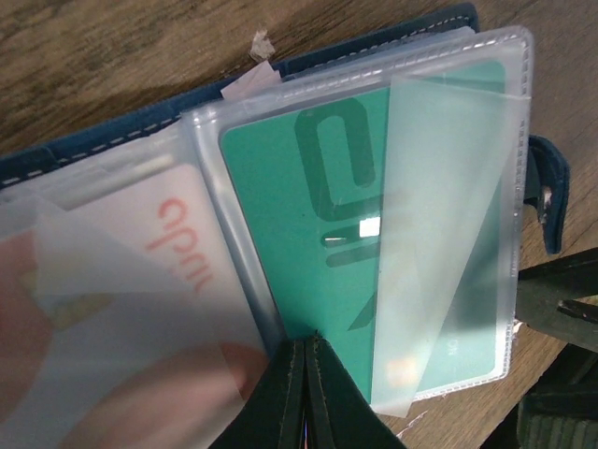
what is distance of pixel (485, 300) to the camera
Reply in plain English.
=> In this image, the depth of pixel (485, 300) is roughly 9.2 centimetres.
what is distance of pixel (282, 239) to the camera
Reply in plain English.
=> In this image, the depth of pixel (282, 239) is roughly 7.6 centimetres.
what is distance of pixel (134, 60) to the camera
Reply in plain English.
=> In this image, the depth of pixel (134, 60) is roughly 6.2 centimetres.
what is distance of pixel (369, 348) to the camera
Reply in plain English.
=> In this image, the depth of pixel (369, 348) is roughly 9.5 centimetres.
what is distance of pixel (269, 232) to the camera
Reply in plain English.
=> In this image, the depth of pixel (269, 232) is roughly 7.5 centimetres.
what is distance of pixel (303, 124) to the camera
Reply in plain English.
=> In this image, the depth of pixel (303, 124) is roughly 6.6 centimetres.
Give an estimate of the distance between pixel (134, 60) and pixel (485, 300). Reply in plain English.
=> The direct distance between pixel (134, 60) and pixel (485, 300) works out to 9.3 centimetres.
